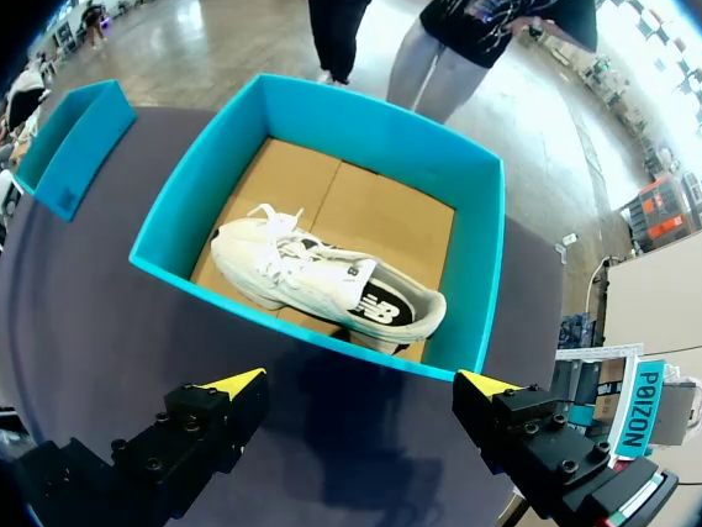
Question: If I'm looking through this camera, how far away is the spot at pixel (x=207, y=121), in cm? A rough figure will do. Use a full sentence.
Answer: From the viewpoint of this photo, the spot at pixel (x=207, y=121) is 41 centimetres away.

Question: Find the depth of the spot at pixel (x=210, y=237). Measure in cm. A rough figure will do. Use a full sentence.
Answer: The camera sees the spot at pixel (x=210, y=237) at a depth of 35 centimetres.

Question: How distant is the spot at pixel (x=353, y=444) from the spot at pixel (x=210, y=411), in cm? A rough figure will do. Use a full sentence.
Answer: A straight line from the spot at pixel (x=210, y=411) to the spot at pixel (x=353, y=444) would be 32 centimetres long.

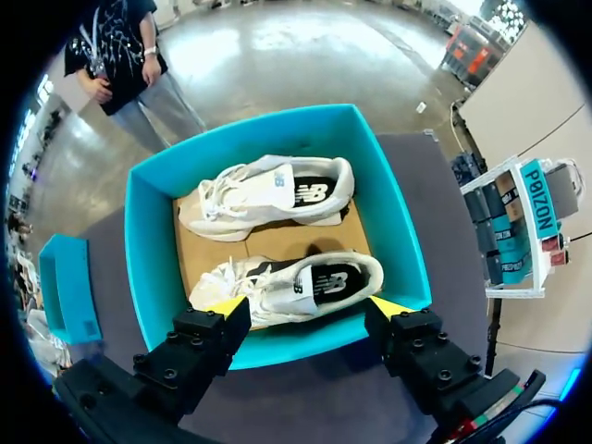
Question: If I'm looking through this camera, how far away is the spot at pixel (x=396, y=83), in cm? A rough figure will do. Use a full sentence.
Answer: From the viewpoint of this photo, the spot at pixel (x=396, y=83) is 157 centimetres away.

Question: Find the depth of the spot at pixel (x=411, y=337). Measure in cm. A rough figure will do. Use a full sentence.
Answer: The camera sees the spot at pixel (x=411, y=337) at a depth of 7 centimetres.

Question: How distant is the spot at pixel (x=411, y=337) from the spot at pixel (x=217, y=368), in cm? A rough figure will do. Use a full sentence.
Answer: A straight line from the spot at pixel (x=217, y=368) to the spot at pixel (x=411, y=337) would be 9 centimetres long.

